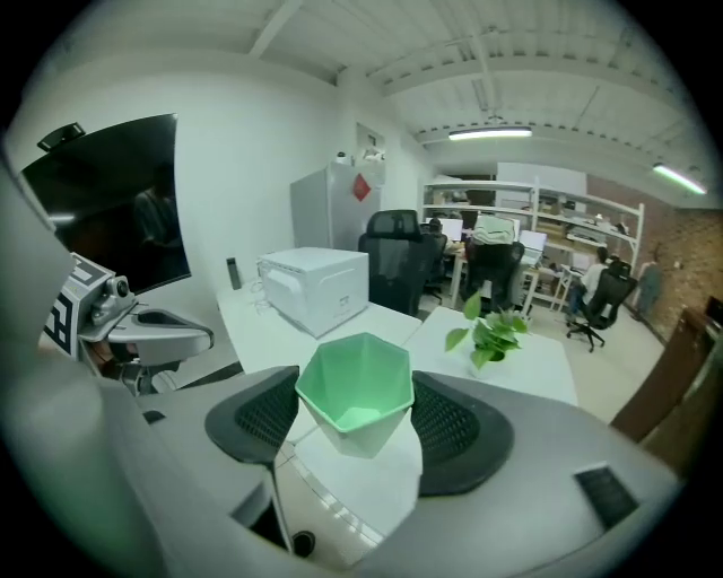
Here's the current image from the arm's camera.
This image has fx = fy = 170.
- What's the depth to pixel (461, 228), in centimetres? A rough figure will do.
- The depth is 237 cm.
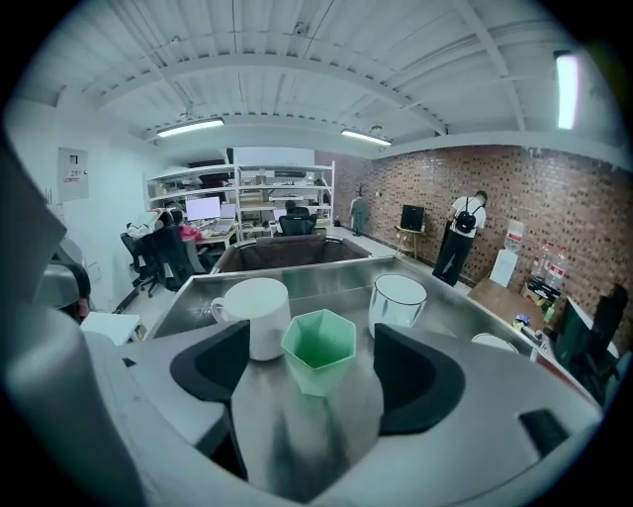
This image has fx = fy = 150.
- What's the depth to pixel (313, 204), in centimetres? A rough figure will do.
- The depth is 316 cm.
